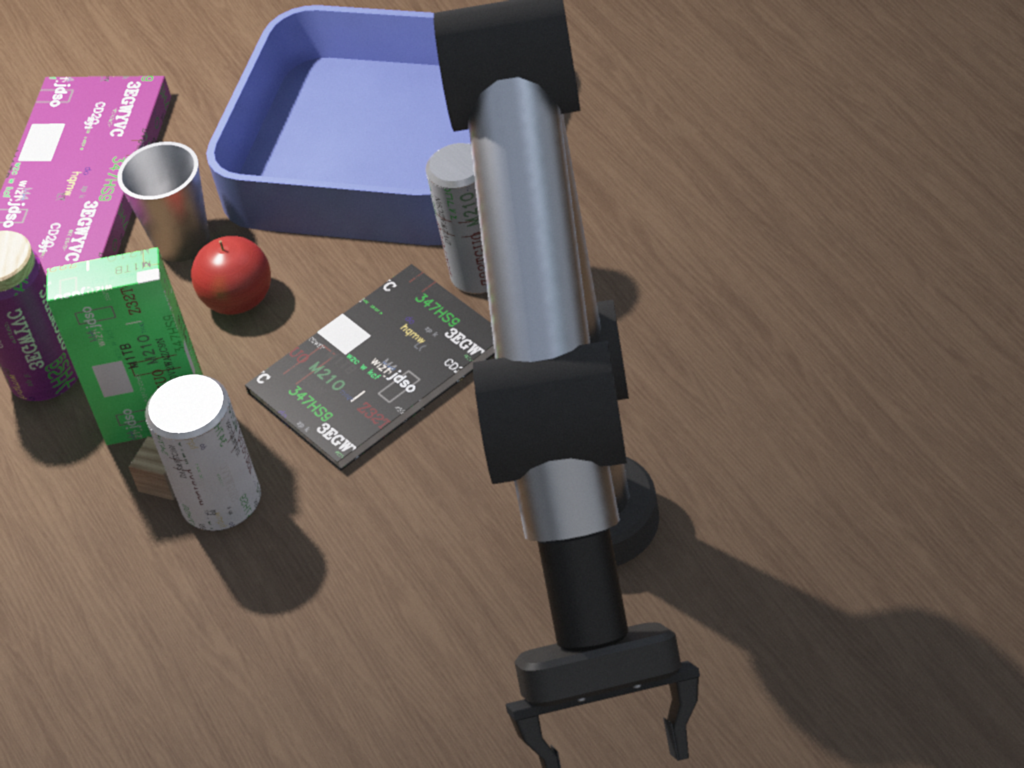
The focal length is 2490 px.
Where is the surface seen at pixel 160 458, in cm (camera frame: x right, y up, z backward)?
(-28.4, -6.0, -201.3)

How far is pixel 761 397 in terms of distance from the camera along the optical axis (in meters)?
2.009

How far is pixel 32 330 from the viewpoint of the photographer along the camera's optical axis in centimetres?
205.5

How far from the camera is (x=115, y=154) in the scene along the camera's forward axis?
2277 millimetres

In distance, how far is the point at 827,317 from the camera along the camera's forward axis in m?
2.056

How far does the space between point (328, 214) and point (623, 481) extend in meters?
0.440

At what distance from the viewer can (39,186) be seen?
2.262 metres

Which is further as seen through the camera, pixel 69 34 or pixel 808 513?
pixel 69 34

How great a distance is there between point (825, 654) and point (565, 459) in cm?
47.9

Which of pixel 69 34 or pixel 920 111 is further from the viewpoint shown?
pixel 69 34

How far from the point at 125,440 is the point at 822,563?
594 mm

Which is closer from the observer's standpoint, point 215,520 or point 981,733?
point 981,733

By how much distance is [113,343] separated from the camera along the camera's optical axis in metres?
1.989

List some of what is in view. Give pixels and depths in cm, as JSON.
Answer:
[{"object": "bin", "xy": [336, 127], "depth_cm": 229.4}, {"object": "book", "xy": [374, 366], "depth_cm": 207.5}]

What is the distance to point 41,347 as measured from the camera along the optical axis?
6.796 ft

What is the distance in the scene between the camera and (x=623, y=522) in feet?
6.231

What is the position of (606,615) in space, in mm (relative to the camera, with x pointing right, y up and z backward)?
(55, -135, -1448)

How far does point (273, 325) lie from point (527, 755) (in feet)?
1.663
